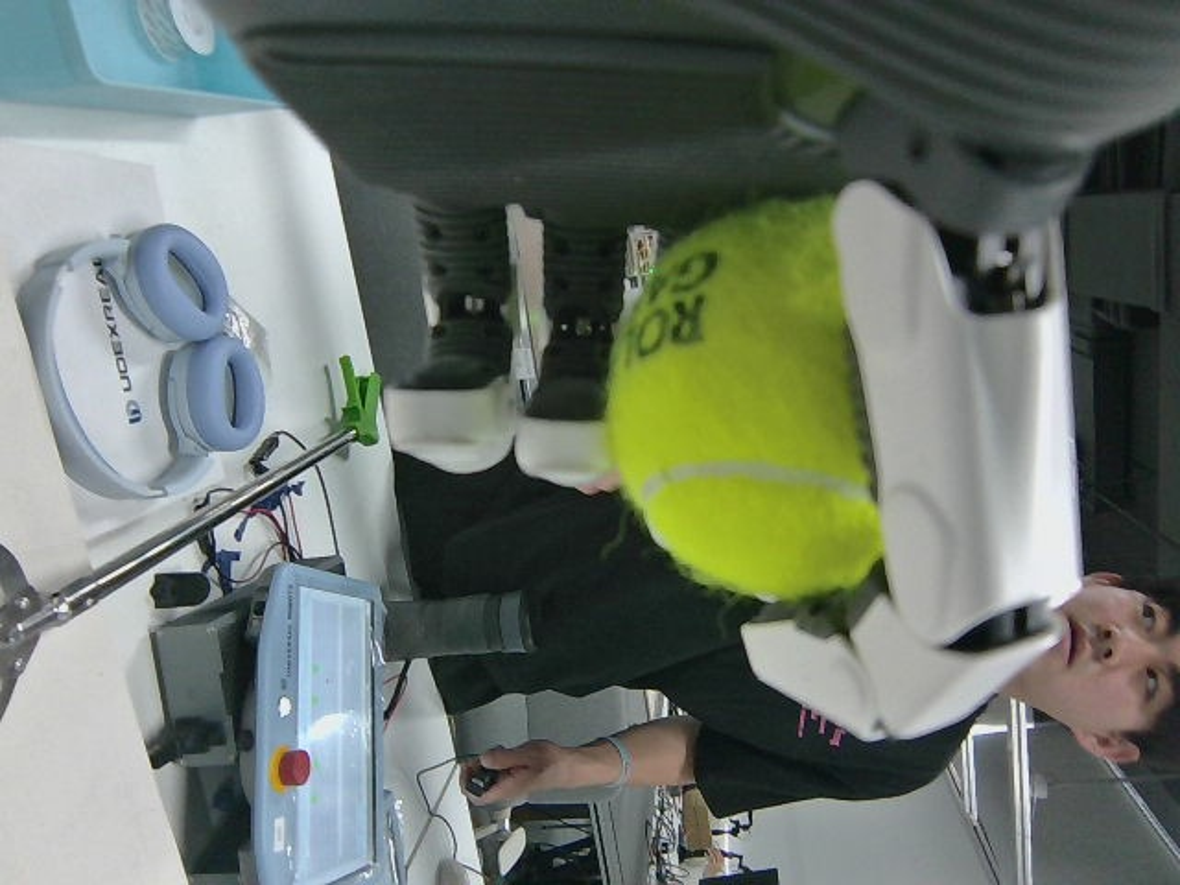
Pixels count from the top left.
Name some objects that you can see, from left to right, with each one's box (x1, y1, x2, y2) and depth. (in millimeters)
light blue plastic bin: [0, 0, 278, 116]; 545 mm
metal rod: [0, 428, 358, 643]; 501 mm
blue headphones: [20, 225, 266, 498]; 648 mm
green clamp: [339, 356, 382, 446]; 1075 mm

